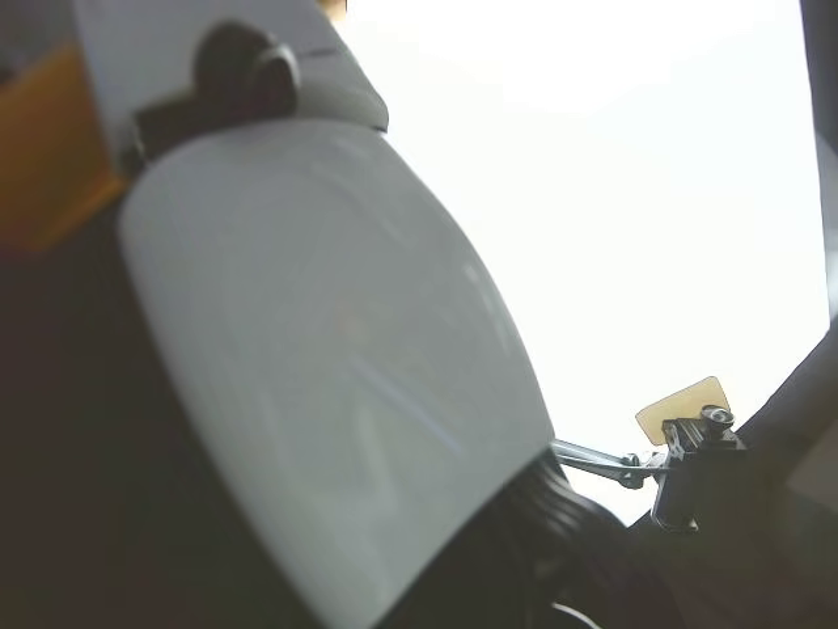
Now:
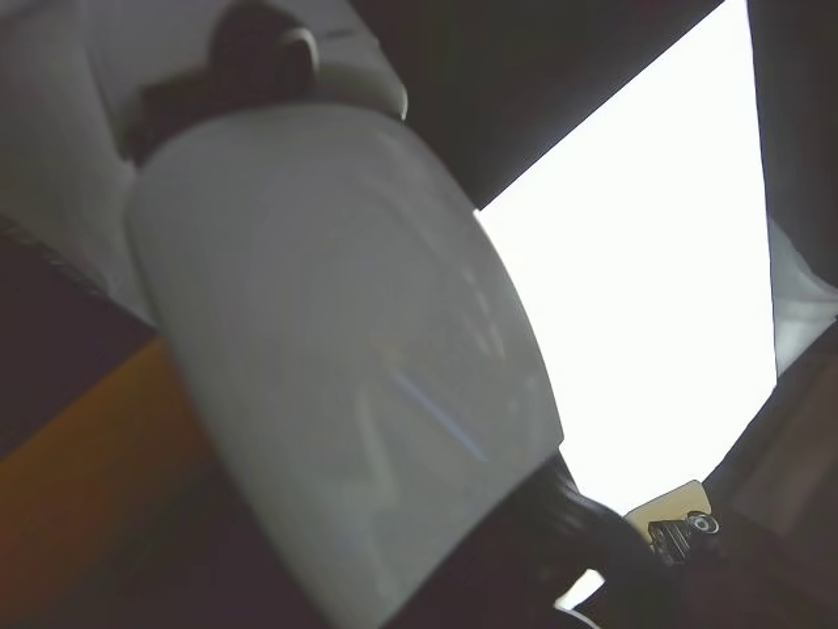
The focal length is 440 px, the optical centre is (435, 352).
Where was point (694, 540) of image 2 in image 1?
[709, 433]
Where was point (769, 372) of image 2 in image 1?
[819, 309]
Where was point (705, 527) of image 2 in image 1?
[721, 419]
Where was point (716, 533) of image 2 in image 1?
[733, 425]
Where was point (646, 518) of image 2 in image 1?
[660, 416]
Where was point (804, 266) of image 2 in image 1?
out of view
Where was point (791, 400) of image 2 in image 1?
out of view
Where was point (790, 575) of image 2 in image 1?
out of view
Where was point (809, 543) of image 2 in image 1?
out of view
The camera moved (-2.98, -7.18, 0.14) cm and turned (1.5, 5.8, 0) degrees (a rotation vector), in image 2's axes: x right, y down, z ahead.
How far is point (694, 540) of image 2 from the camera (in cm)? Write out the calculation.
Same point in image 1: (709, 433)
Lens distortion: too large to triangulate
Depth ~ 30.1 cm
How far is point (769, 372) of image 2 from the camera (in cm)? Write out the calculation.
Same point in image 1: (819, 309)
Lens distortion: too large to triangulate
Depth ~ 61.3 cm
